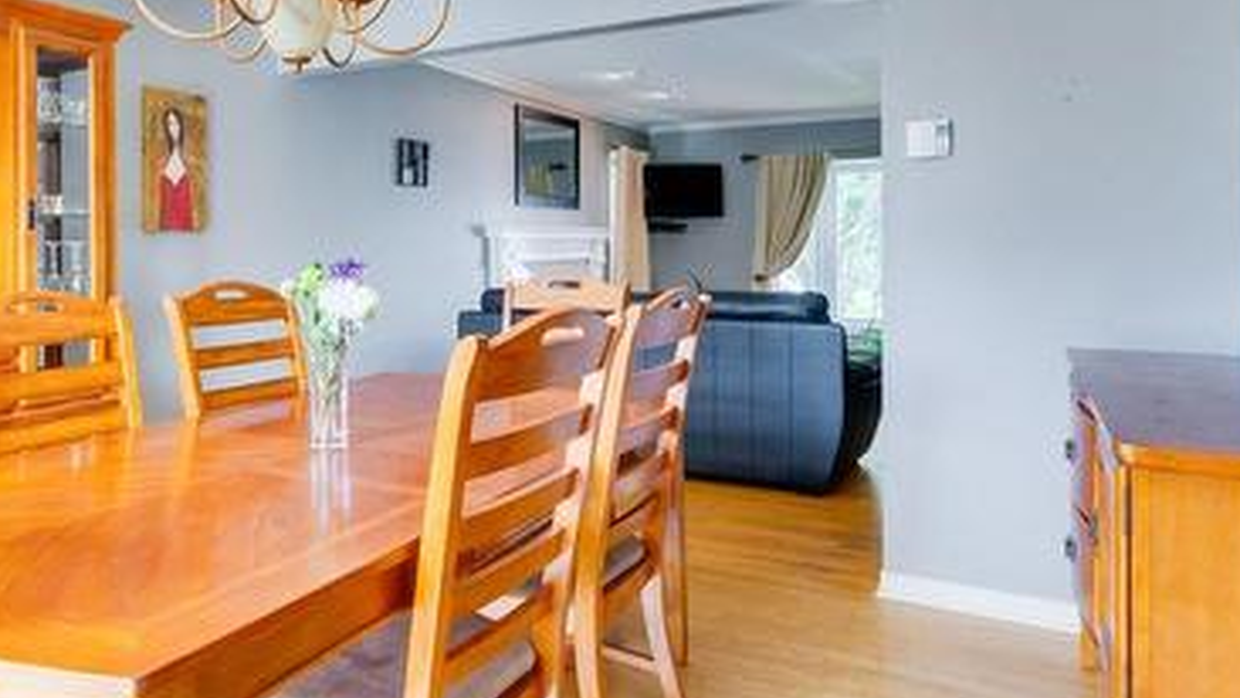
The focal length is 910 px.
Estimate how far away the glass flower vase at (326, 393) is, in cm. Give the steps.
Opposite edges: (329, 348), (329, 450)
Actual span ≈ 19.6 cm
Span in the image = 450 - 348 = 102 px
Depth = focal length × actual span / span in the image = 910 × 19.6 / 102 = 174.9 cm
